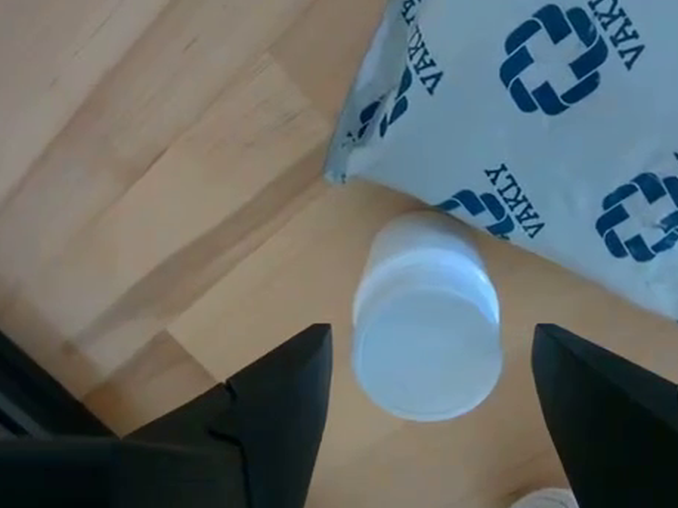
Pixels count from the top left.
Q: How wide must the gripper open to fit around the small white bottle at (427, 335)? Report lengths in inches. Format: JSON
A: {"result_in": 1.3}
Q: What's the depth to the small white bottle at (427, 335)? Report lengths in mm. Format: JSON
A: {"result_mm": 110}
